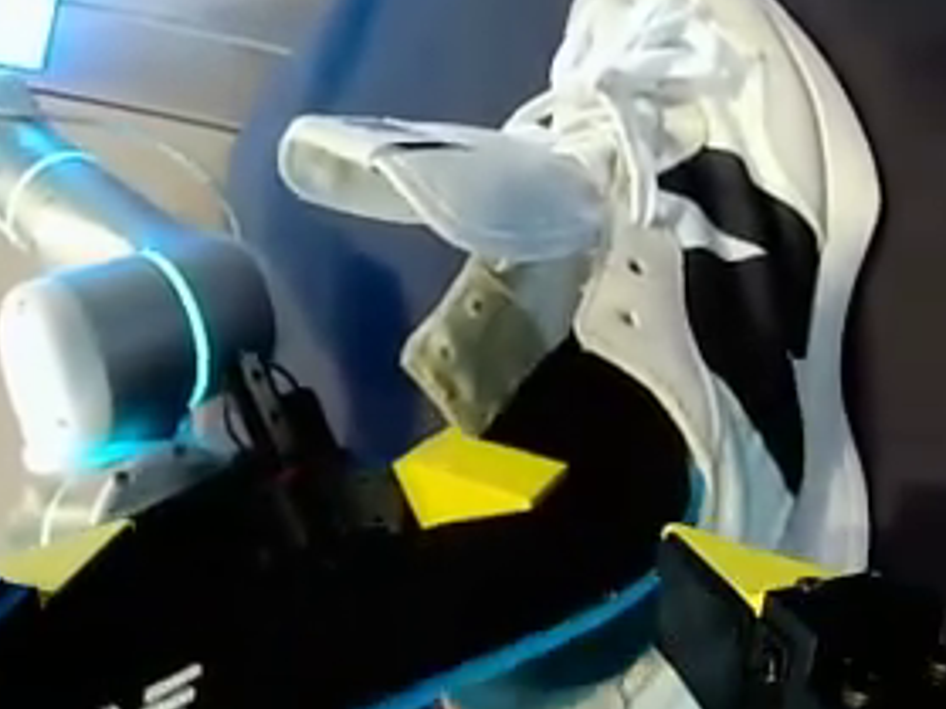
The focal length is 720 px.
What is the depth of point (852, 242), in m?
0.186
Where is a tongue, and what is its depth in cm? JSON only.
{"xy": [493, 198], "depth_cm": 15.5}
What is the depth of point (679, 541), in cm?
9.8
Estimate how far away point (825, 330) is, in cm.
18.2
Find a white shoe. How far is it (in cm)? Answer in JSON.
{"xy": [673, 208], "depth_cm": 18.0}
